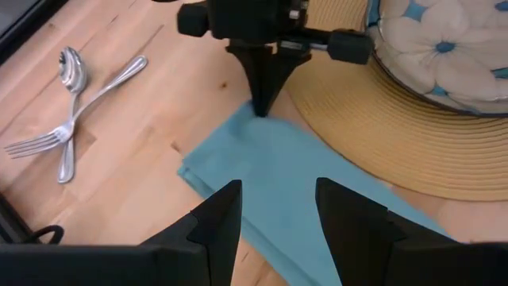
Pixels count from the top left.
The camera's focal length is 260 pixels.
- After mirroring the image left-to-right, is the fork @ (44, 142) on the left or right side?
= right
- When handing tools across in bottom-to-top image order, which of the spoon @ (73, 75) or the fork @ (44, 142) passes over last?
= the spoon
